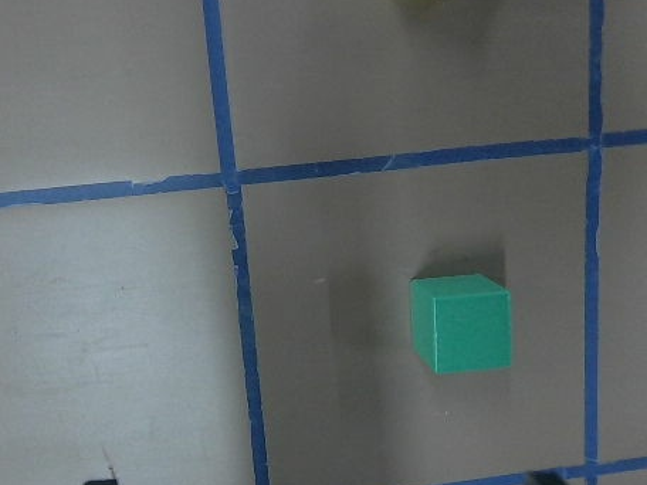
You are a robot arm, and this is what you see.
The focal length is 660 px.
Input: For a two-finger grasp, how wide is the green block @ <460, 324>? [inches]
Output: 2.5 inches
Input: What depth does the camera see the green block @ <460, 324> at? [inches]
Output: 15.7 inches
